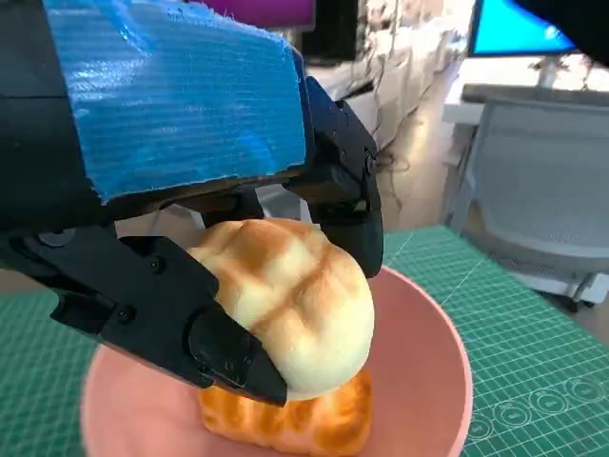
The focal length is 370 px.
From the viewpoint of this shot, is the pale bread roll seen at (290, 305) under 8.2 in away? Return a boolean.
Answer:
true
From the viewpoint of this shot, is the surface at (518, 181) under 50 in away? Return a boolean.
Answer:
true
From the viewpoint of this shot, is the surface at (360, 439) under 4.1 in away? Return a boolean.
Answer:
false
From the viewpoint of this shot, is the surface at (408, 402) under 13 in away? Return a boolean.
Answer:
true
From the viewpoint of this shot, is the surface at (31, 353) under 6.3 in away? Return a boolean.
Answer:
false
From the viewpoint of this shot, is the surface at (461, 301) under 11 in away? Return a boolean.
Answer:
false
